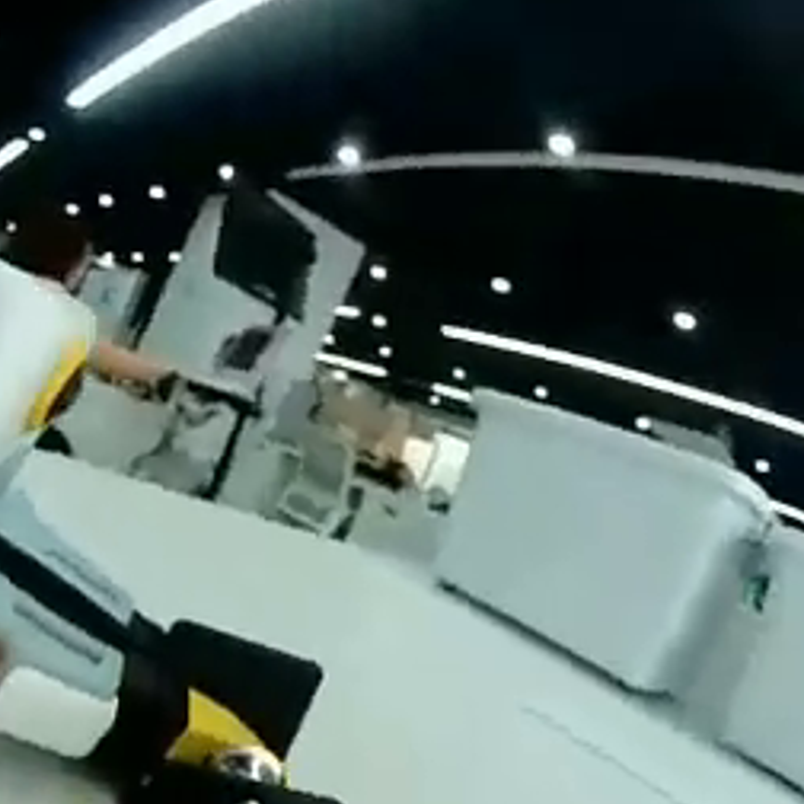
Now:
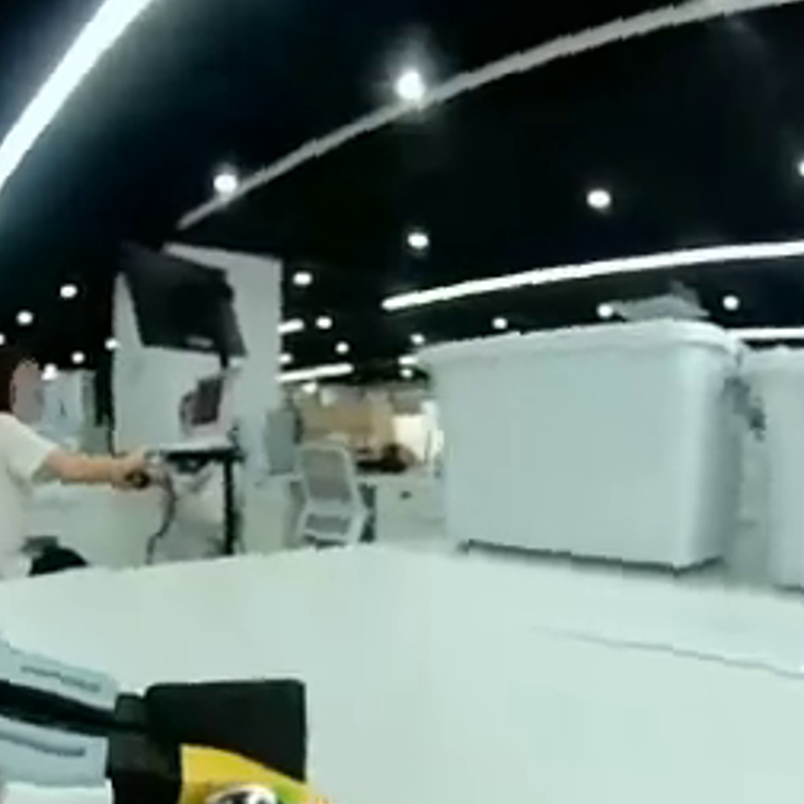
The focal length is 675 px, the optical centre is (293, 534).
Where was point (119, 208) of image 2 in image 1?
[240, 136]
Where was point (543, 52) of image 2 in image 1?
[696, 168]
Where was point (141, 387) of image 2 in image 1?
[187, 309]
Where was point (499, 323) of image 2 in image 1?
[540, 392]
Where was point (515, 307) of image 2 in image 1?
[560, 383]
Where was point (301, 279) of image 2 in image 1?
[377, 272]
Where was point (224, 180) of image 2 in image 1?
[349, 152]
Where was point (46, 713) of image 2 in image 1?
[62, 603]
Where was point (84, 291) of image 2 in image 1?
[171, 199]
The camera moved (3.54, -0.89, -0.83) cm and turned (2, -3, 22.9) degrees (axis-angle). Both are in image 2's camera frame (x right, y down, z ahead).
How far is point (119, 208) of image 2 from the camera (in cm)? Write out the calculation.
Match in image 1: (240, 136)
Lens distortion: too large to triangulate
Depth ≈ 403.2 cm
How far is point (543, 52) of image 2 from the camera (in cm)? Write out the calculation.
Match in image 1: (696, 168)
Lens distortion: too large to triangulate
Depth ≈ 222.7 cm
